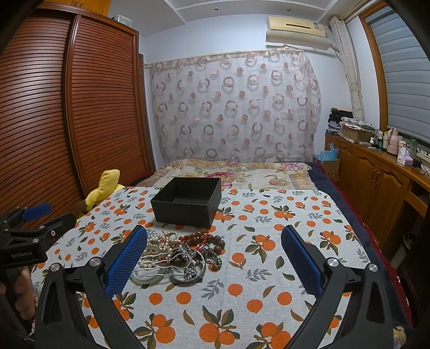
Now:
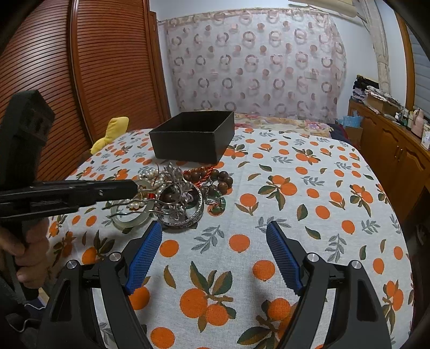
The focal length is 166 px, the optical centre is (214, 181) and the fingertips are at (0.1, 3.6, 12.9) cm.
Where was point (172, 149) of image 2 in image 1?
[171, 215]
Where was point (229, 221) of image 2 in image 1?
[226, 275]
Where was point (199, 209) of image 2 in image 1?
[203, 268]
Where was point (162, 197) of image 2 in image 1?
[172, 261]
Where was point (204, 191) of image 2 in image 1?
[204, 254]
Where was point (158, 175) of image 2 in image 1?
[164, 240]
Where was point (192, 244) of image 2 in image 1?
[201, 294]
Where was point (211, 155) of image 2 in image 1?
[205, 221]
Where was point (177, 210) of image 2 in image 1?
[189, 272]
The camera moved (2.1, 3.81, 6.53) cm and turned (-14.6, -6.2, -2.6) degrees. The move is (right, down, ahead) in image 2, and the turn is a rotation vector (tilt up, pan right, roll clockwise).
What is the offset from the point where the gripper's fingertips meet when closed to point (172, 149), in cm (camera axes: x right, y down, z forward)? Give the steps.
Same point in image 1: (171, 215)
Lens distortion: too large to triangulate
Depth ≈ 28.3 cm
Right of the camera ≈ -7.3 cm
Down from the camera ≈ -5.6 cm
Offset = (right, down, depth) - fingertips = (-7.3, -5.6, 28.3) - (0.1, 3.6, 12.9) = (-7.4, -9.2, 15.4) cm
Would the fingertips close on that exact spot? no
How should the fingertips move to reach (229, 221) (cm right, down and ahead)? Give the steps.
Same point in image 1: (226, 275)
Lens distortion: large, but it has little effect on this depth
Corrected for the turn = (226, 275) rotated by (14.6, 6.2, 2.6) degrees = (239, 227)
Disparity in x = 239 - 229 = 10 px
Pixels from centre = 239 - 214 = 25 px
Depth = (focal length × move right - pixels from centre × move ahead) / disparity = (166 × 2.1 - 25 × 6.53) / 10 = (348.6 - 163.25) / 10 = 185.35 / 10 = 18.5 cm
Right of the camera ≈ 1.8 cm
Down from the camera ≈ 4.6 cm
Offset = (right, down, depth) - fingertips = (1.8, 4.6, 18.5) - (0.1, 3.6, 12.9) = (1.7, 1.0, 5.6) cm
Would the fingertips close on that exact spot? no
